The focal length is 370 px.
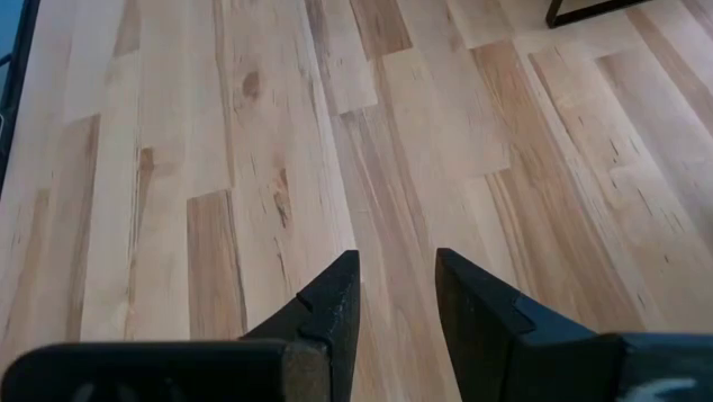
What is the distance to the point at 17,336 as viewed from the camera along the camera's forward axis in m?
0.287

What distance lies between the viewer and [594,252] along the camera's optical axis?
0.238 metres

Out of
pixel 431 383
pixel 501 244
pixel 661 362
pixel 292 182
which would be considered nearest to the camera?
pixel 661 362

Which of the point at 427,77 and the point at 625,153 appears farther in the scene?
the point at 427,77

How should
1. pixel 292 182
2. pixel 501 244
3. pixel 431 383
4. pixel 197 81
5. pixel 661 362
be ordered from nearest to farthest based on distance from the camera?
1. pixel 661 362
2. pixel 431 383
3. pixel 501 244
4. pixel 292 182
5. pixel 197 81

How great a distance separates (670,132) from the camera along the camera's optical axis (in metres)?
0.260

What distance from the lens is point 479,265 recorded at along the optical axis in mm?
248

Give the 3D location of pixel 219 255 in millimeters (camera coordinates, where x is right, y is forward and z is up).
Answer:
(-106, 284, -42)

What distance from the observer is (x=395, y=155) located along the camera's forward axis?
11.44 inches

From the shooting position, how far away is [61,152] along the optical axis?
1.152ft

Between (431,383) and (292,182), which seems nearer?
(431,383)

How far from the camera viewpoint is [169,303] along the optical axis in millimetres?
276

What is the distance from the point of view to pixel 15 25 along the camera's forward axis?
434 millimetres

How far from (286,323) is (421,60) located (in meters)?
0.304

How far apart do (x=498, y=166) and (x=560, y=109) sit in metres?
0.070

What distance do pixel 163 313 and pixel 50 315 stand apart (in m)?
0.098

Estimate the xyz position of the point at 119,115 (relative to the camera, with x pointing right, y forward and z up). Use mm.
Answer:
(-230, 357, 83)

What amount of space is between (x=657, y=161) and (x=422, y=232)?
17.5cm

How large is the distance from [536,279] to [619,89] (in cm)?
16.9

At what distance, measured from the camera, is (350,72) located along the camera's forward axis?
1.079 ft

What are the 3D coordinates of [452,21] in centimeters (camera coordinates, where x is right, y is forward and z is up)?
(8.8, 33.1, 16.4)

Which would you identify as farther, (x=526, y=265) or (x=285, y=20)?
(x=285, y=20)

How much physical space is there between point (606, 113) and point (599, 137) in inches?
0.92
